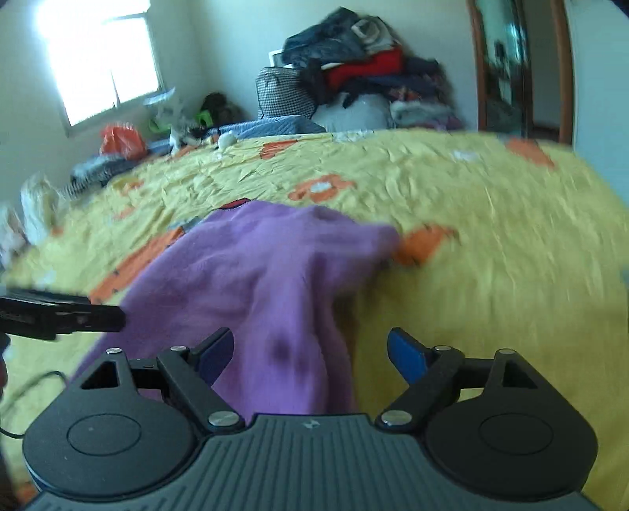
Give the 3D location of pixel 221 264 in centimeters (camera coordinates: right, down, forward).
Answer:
(-7.8, 0.1, 24.5)

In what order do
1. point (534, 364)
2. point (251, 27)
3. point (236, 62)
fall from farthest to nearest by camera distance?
point (236, 62) > point (251, 27) > point (534, 364)

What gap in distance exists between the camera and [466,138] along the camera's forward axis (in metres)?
0.532

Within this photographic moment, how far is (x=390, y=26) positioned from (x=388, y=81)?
0.623 meters

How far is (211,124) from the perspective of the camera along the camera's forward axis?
94.81 inches

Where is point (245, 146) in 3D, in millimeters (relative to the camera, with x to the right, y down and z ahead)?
(-185, -328, 767)

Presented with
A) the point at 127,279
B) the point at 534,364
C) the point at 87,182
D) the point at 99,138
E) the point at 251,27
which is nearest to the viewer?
the point at 534,364

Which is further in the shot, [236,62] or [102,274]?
[236,62]

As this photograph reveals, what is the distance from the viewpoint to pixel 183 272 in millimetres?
244

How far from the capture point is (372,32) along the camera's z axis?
1522 mm

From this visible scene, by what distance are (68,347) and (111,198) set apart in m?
0.560

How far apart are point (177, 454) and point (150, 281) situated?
22.5 cm

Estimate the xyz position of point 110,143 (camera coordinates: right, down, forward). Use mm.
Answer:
(-1181, -704, 1325)

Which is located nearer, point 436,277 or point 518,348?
point 518,348

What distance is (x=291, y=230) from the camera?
0.877 feet

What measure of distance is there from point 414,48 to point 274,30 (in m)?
1.255

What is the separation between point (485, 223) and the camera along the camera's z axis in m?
0.280

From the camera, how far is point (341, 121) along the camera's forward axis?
1815 mm

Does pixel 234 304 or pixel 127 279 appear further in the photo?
pixel 127 279

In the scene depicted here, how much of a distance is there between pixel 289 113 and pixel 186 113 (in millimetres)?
1205

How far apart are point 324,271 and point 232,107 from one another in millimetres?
3067

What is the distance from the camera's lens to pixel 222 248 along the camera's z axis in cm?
27.2

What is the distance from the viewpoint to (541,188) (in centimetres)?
31.6
